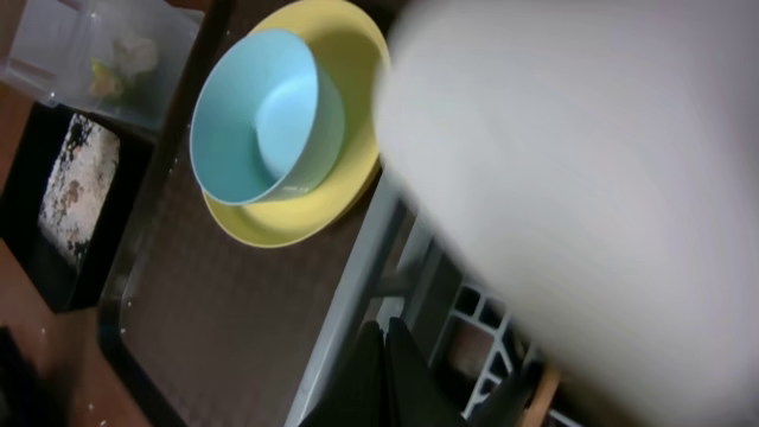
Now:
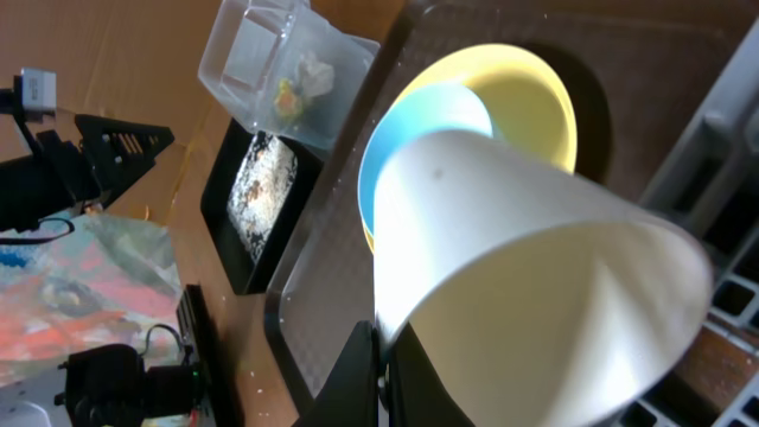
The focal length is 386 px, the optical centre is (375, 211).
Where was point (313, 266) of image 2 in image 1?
[155, 259]
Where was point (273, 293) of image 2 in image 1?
[109, 300]
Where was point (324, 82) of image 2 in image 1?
[145, 57]
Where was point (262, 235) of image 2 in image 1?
[88, 240]
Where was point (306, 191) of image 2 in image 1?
[136, 177]
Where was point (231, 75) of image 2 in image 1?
[23, 59]
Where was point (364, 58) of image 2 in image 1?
[190, 30]
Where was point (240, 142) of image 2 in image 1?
[47, 141]
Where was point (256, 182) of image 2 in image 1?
[75, 182]
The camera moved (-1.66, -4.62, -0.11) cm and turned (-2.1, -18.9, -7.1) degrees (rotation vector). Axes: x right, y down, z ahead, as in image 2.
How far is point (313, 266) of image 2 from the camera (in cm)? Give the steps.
Match in image 1: (155, 259)
Lens distortion: small
Without the rotation = (155, 259) rotated by (2.1, 18.9, 7.1) degrees = (299, 223)
Disparity in y = 223 - 266 = -43 px
Pixels from centre = 223 - 211 = 12 px
Depth = (focal length · move down - pixels from centre · move ahead) / disparity = (386 · (-4.62) - 12 · (-0.11)) / (-43) = (-1783.32 - (-1.32)) / (-43) = -1782 / (-43) = 41.4 cm
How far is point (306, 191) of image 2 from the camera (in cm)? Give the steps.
Match in image 1: (136, 177)
Lens distortion: small
Without the rotation = (136, 177) rotated by (2.1, 18.9, 7.1) degrees = (292, 149)
Disparity in y = 149 - 191 = -42 px
Pixels from centre = 149 - 211 = -62 px
Depth = (focal length · move down - pixels from centre · move ahead) / disparity = (386 · (-4.62) - (-62) · (-0.11)) / (-42) = (-1783.32 - 6.82) / (-42) = -1790.14 / (-42) = 42.6 cm
